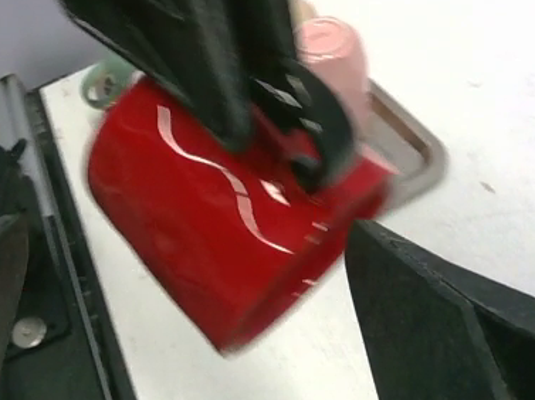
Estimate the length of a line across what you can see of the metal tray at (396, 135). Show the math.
Real span ≈ 5.2 cm
Edge pixels: (374, 148), (428, 131)
Span in the image = √((428 - 374)² + (148 - 131)²) = 57 px
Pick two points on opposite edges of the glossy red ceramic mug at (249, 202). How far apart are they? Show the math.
Real span ≈ 8.7 cm
Edge pixels: (136, 84), (320, 277)
Span in the image = √((320 - 136)² + (277 - 84)²) = 267 px
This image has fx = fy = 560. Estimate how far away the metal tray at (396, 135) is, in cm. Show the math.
Distance = focal length · real span / span in the image = 560 · 5.2 / 57 = 51.1 cm
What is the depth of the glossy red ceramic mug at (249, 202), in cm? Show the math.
Distance = focal length · real span / span in the image = 560 · 8.7 / 267 = 18.2 cm
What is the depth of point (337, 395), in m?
0.408
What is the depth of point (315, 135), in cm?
14.5
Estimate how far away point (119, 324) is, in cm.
48.5
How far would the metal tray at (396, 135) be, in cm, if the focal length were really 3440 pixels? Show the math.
Distance = focal length · real span / span in the image = 3440 · 5.2 / 57 = 313.8 cm
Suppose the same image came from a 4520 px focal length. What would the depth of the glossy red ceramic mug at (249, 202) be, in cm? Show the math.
Distance = focal length · real span / span in the image = 4520 · 8.7 / 267 = 147.3 cm
